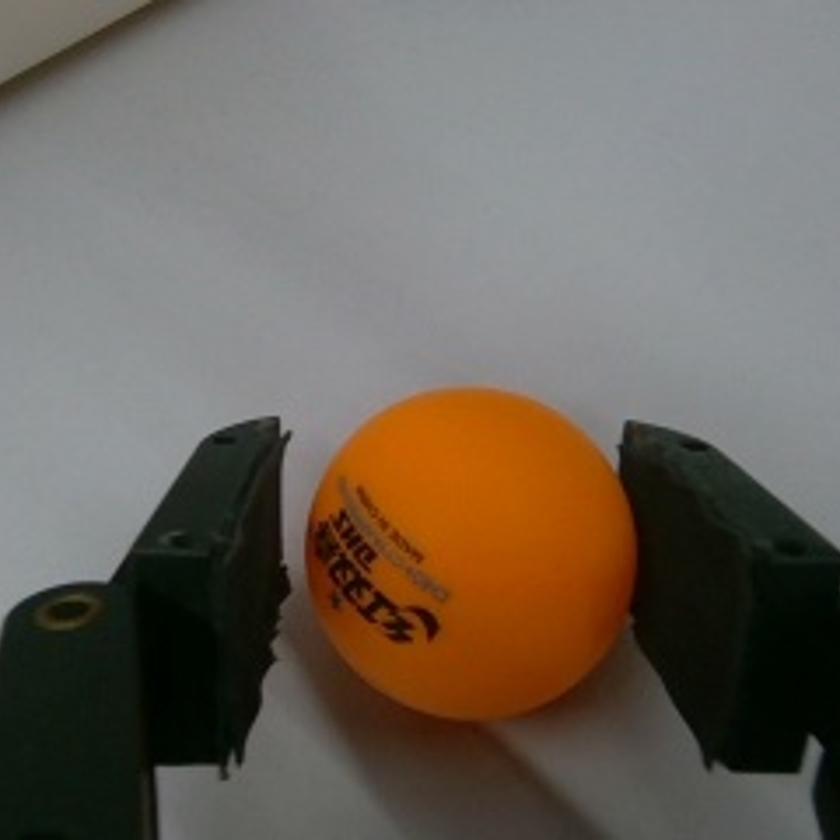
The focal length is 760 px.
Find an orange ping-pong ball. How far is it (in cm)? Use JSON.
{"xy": [474, 554], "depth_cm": 6.7}
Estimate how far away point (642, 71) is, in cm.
17.6
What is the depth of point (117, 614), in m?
0.062
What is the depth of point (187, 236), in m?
0.152
